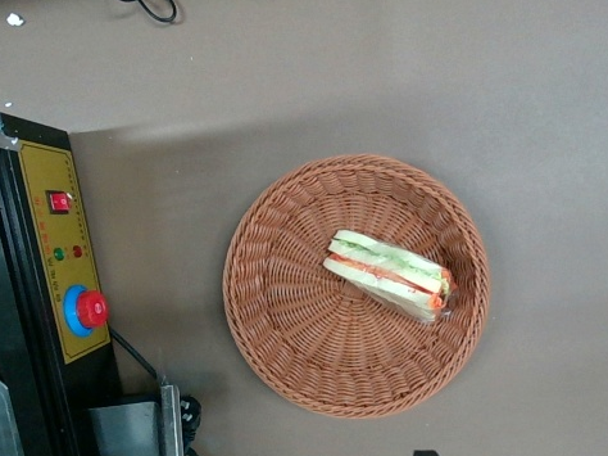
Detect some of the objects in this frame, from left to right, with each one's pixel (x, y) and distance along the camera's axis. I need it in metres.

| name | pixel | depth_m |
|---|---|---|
| round wicker basket | [326, 347] | 0.601 |
| wrapped sandwich | [407, 281] | 0.488 |

